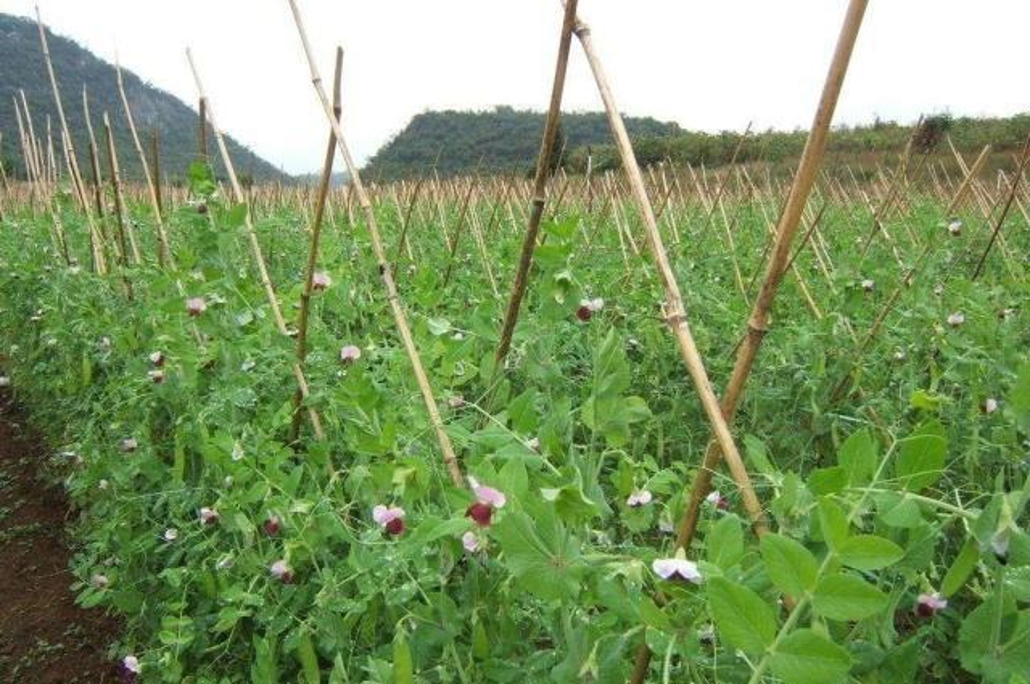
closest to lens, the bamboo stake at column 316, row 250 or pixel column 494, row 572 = pixel column 494, row 572
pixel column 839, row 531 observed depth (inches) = 75.5
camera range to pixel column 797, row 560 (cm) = 191.5
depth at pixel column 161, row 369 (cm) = 448.3
